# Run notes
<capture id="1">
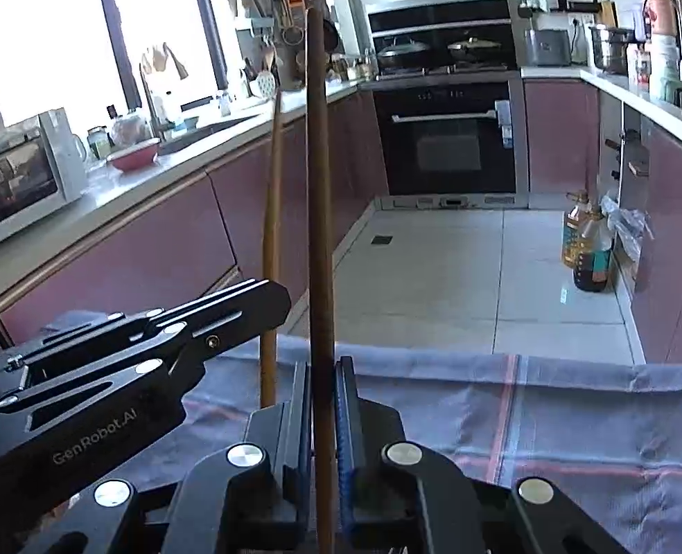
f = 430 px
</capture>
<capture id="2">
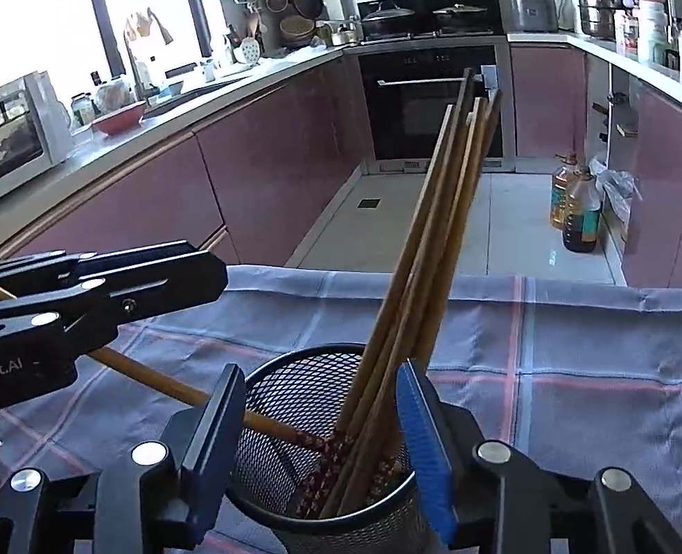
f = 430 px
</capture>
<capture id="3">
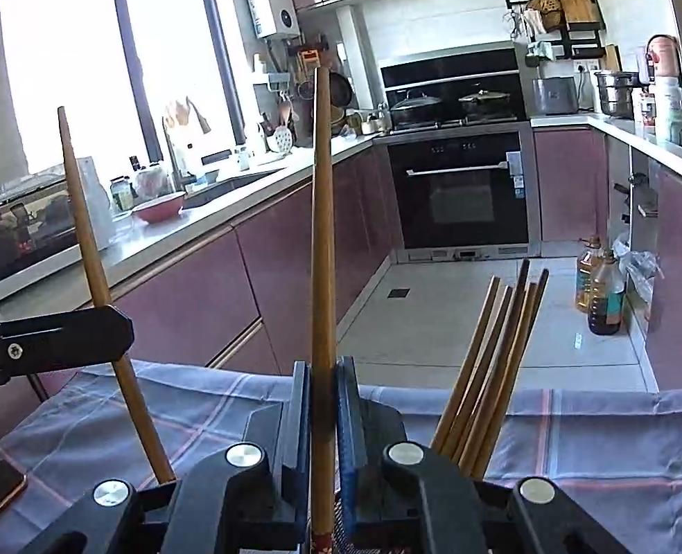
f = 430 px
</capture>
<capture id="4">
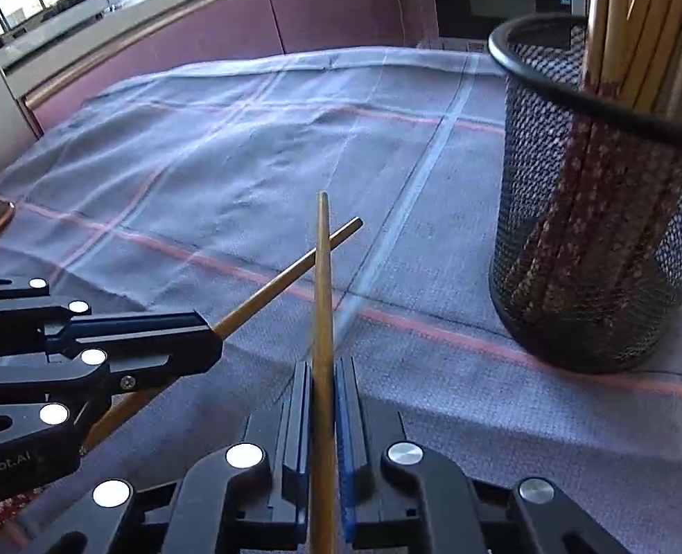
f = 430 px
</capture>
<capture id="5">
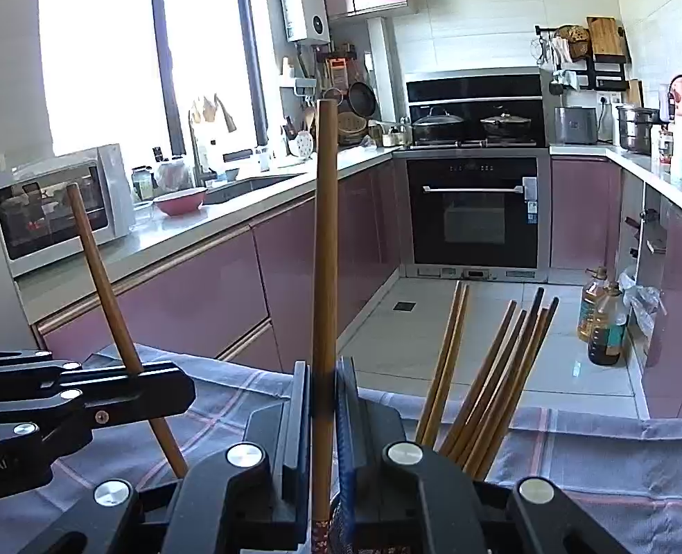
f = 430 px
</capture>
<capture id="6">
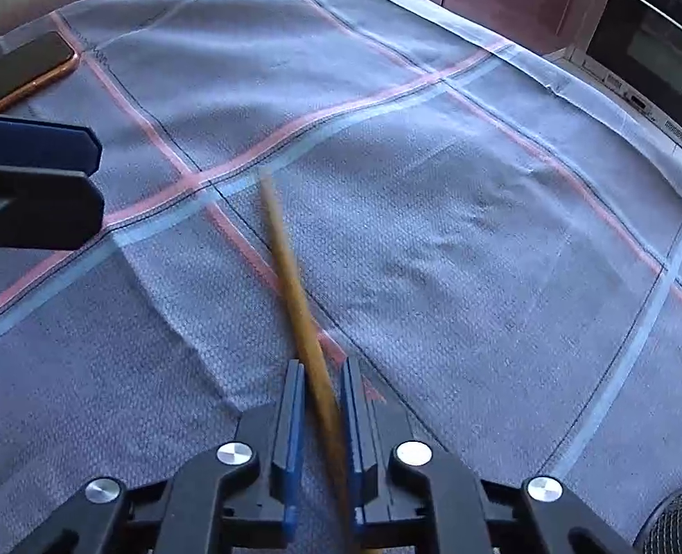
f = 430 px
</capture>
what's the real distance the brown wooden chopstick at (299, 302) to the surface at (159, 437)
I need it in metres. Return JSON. {"estimate_m": 0.060}
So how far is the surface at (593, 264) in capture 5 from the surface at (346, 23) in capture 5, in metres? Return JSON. {"estimate_m": 2.297}
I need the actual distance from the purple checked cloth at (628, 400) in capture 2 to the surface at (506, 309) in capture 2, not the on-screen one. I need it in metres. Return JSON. {"estimate_m": 0.121}
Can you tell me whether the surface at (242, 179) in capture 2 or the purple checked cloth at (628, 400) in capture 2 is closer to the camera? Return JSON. {"estimate": "purple checked cloth at (628, 400) in capture 2"}
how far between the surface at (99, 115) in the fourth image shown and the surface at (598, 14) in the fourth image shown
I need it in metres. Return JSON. {"estimate_m": 0.453}
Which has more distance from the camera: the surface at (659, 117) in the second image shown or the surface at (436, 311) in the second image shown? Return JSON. {"estimate": "surface at (659, 117) in the second image shown"}
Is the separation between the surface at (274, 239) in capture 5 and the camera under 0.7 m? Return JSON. {"estimate": false}
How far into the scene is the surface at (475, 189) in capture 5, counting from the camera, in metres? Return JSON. {"estimate_m": 2.296}
